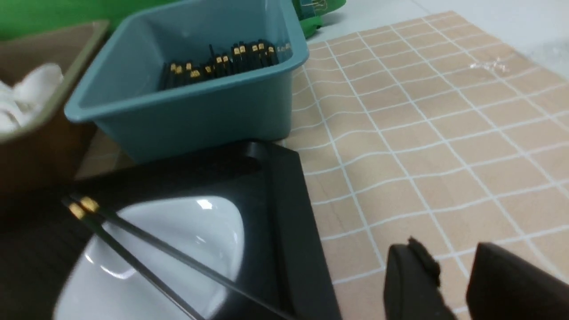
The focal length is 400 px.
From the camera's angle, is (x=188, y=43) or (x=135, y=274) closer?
(x=135, y=274)

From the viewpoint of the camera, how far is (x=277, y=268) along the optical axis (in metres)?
0.294

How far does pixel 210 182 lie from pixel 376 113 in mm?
188

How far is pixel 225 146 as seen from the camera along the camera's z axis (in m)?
0.407

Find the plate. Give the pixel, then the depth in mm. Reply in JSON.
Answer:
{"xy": [178, 235], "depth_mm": 315}

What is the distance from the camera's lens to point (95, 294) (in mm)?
284

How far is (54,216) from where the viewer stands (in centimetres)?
39.6

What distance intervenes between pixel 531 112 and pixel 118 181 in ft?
1.323

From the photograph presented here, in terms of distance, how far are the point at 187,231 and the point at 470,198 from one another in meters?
0.220

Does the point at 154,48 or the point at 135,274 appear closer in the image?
the point at 135,274

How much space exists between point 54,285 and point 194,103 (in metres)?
0.189

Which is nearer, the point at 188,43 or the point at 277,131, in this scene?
the point at 277,131

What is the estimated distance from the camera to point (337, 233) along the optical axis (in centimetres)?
31.3

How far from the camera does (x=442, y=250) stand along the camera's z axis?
0.920 feet

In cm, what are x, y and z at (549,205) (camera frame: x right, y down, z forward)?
(18.5, 2.7, 29.1)

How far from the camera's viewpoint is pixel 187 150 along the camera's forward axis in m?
0.411

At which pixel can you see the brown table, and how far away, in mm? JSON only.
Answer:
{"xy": [422, 133], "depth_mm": 386}

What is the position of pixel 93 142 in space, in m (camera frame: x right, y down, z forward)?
(-0.243, -0.031, 0.494)

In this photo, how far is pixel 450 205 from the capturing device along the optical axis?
1.017ft
